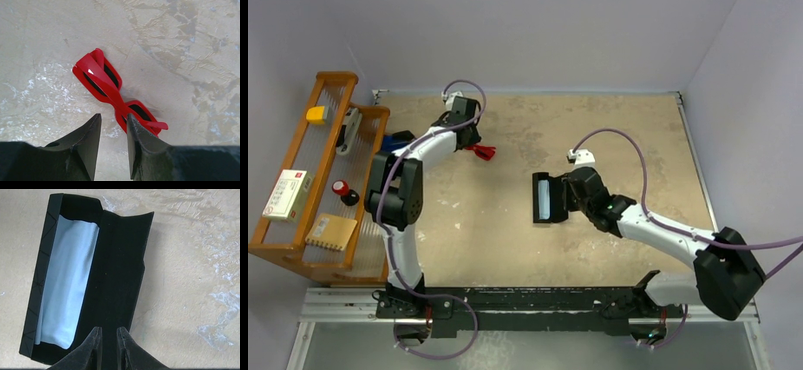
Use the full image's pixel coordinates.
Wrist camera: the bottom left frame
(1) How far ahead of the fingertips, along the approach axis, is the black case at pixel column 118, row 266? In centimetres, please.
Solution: Roughly 8.7cm ahead of the tips.
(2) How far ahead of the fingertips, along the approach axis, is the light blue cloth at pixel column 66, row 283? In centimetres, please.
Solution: Roughly 8.4cm ahead of the tips.
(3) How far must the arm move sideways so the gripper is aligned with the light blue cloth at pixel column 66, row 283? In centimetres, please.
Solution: 4.6cm left or so.
